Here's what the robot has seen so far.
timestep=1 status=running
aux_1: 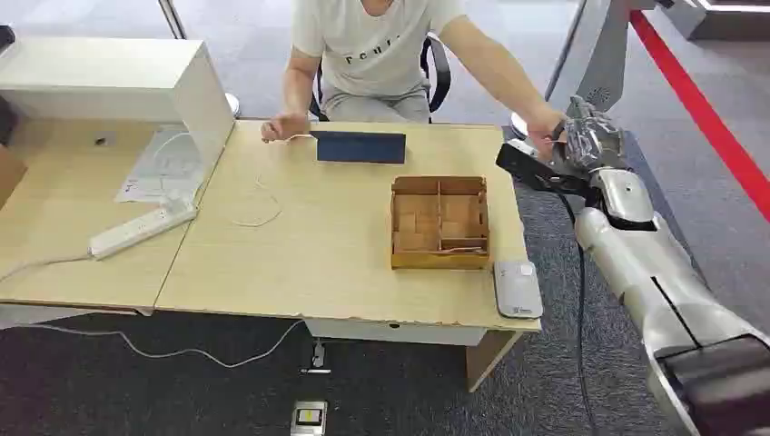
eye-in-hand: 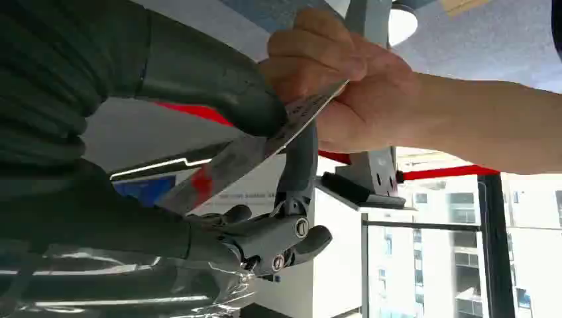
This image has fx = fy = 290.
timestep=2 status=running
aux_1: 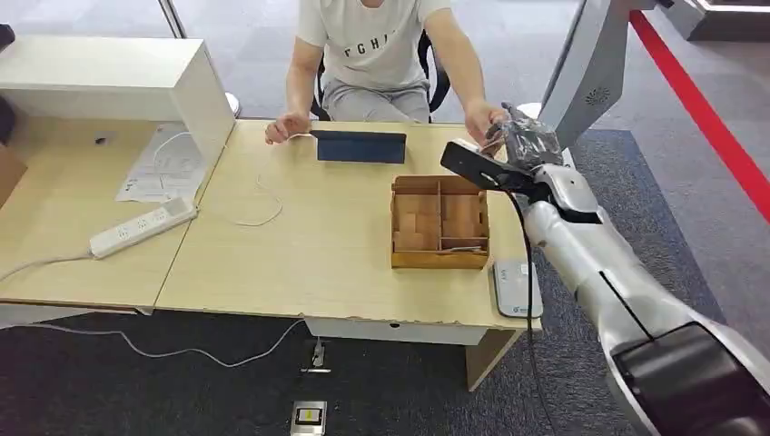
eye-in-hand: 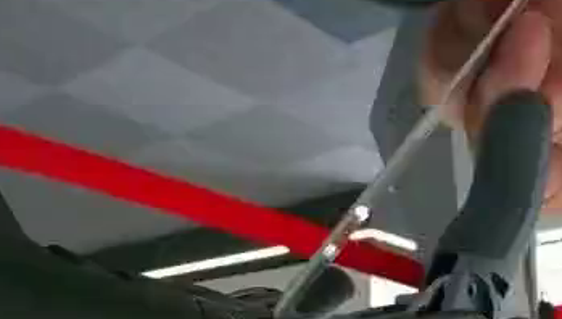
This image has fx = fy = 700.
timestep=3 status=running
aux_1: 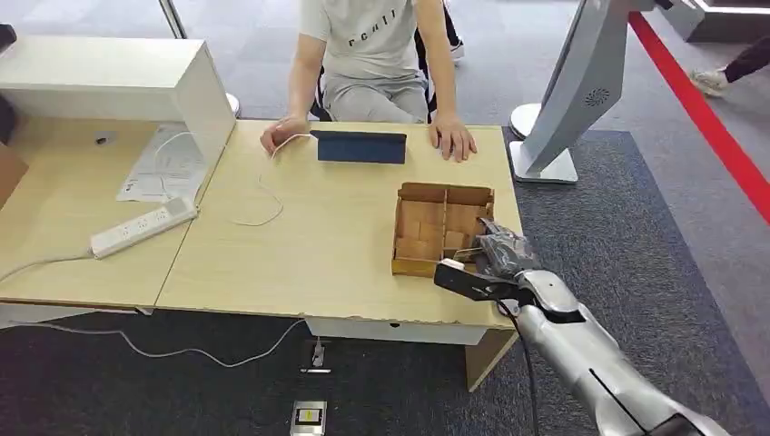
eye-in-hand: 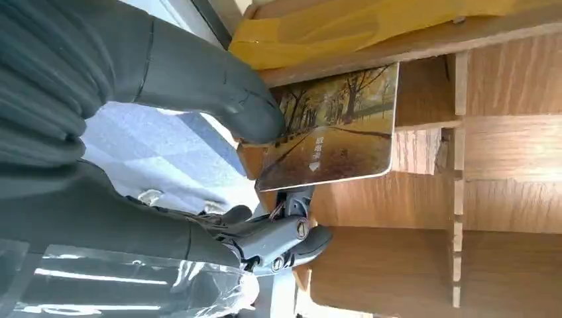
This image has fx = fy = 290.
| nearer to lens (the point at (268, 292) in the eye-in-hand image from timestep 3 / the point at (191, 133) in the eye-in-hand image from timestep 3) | The point at (268, 292) in the eye-in-hand image from timestep 3 |
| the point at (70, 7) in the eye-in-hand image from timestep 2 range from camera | 2.15 meters |
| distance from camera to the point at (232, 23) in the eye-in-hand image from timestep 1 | 1.71 meters |
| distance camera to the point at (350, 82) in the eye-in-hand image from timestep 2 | 2.45 meters |
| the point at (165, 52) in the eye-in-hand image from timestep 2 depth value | 2.35 meters |
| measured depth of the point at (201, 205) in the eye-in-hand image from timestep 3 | 3.03 meters |
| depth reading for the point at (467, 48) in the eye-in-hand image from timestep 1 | 1.87 meters |
